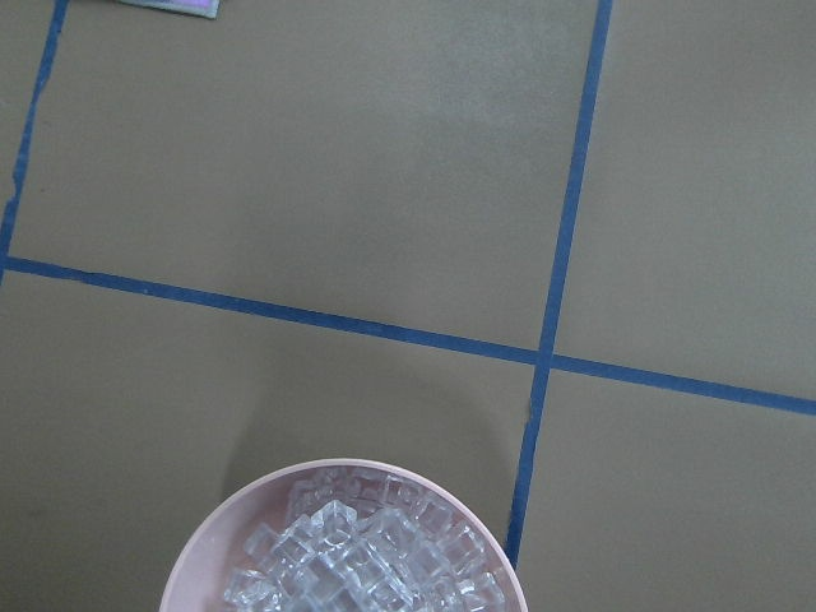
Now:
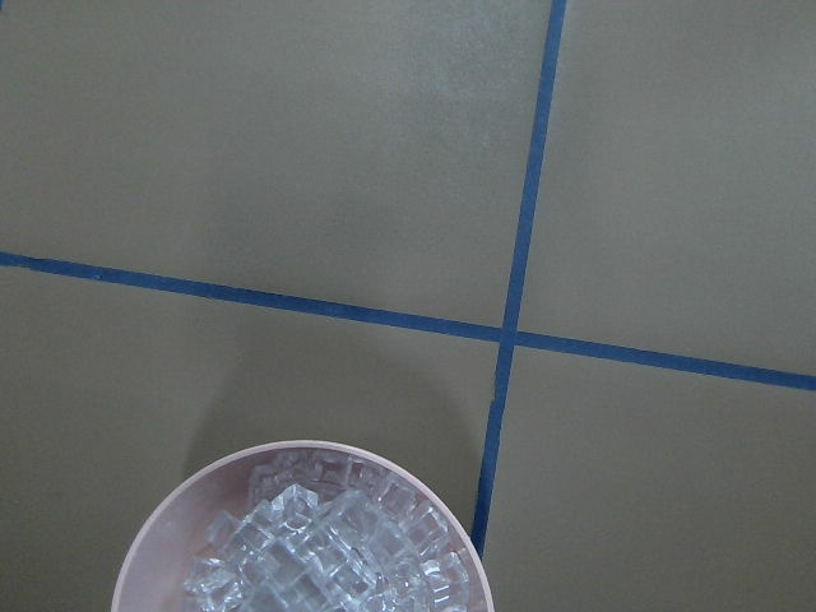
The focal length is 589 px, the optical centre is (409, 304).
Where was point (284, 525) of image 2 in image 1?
[324, 541]
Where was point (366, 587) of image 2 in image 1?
[403, 604]
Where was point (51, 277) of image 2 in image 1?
[101, 290]
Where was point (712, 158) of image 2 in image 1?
[750, 188]
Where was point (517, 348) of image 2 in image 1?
[552, 371]
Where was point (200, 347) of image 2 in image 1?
[242, 362]
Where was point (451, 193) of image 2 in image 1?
[490, 217]
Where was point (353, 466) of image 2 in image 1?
[391, 484]
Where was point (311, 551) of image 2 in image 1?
[350, 567]
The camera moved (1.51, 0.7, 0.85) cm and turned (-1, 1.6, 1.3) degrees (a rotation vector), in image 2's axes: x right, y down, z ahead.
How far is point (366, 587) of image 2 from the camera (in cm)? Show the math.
In image 1: (403, 604)
Lens distortion: small
With the camera's turn undone = (403, 604) rotated by (1, -1.6, -1.3) degrees = (393, 592)
Shift in x = 393 - 366 = 27 px
Pixels from centre = 393 - 409 = -16 px
Depth = (focal length × move right - pixels from centre × move ahead) / shift = (589 × 1.51 - (-16) × 0.85) / 27 = (889.39 - (-13.6)) / 27 = 902.99 / 27 = 33.4 cm
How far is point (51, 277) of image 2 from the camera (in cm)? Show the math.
In image 1: (101, 290)
Lens distortion: small
With the camera's turn undone = (101, 290) rotated by (1, -1.6, -1.3) degrees = (79, 287)
Shift in x = 79 - 51 = 28 px
Pixels from centre = 79 - 409 = -330 px
Depth = (focal length × move right - pixels from centre × move ahead) / shift = (589 × 1.51 - (-330) × 0.85) / 28 = (889.39 - (-280.5)) / 28 = 1169.89 / 28 = 41.8 cm
